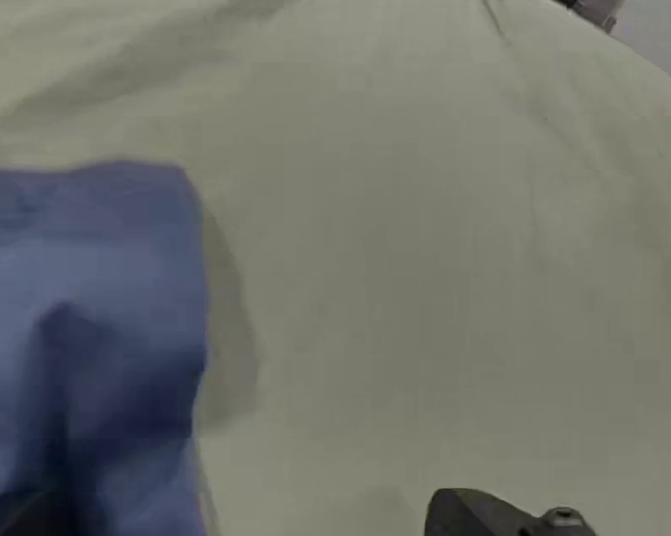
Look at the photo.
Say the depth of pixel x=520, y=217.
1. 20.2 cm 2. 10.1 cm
1
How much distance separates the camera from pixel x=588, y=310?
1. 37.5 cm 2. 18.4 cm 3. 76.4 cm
2
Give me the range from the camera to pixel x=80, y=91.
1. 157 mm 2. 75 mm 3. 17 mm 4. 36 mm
1
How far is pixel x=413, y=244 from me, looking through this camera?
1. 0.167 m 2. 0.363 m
1
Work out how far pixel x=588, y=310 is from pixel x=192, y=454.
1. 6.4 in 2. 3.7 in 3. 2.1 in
1
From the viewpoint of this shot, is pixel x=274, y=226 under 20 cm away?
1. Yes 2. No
1
